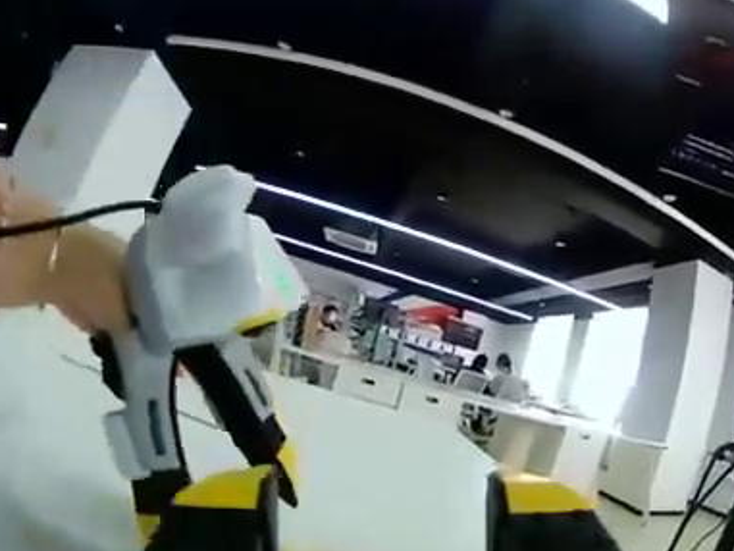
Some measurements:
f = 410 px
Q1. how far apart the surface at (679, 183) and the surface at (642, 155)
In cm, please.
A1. I get 50.0 centimeters.

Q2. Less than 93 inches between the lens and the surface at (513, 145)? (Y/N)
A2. N.

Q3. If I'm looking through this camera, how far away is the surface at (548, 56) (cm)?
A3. I'd estimate 212.1 centimeters.

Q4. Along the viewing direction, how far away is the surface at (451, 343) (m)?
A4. It's roughly 4.901 meters from the lens.

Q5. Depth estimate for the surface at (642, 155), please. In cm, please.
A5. Approximately 257.3 centimeters.

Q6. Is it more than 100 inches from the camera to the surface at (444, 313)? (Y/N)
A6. Y.

